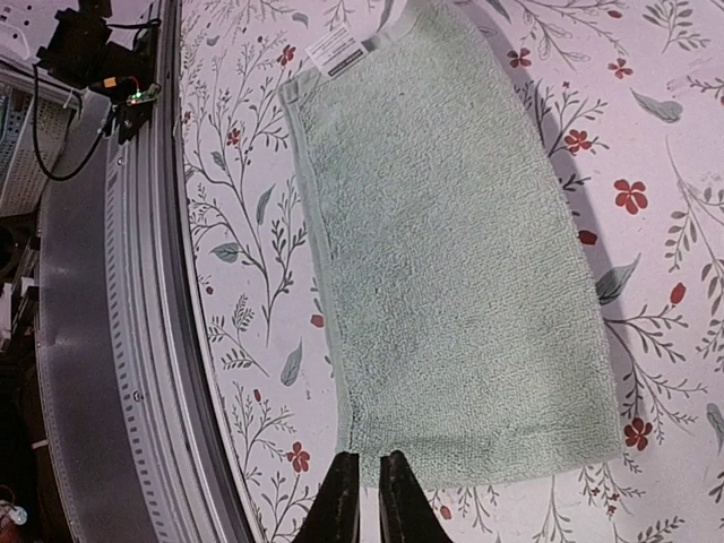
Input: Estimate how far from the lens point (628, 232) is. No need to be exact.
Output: 141 mm
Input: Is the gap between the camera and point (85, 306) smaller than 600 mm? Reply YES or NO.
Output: YES
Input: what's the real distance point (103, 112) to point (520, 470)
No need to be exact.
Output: 677 mm
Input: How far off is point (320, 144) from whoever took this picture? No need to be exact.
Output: 221 mm
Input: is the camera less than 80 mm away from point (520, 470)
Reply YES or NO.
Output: NO
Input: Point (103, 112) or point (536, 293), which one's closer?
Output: point (536, 293)
